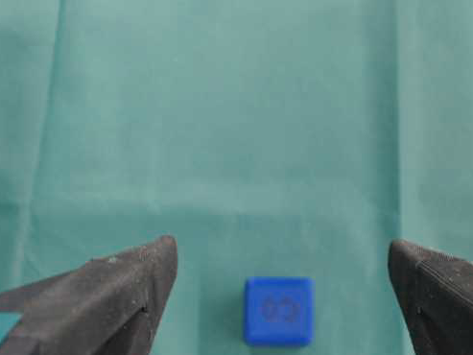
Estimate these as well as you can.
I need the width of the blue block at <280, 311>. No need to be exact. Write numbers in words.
Forty-one millimetres
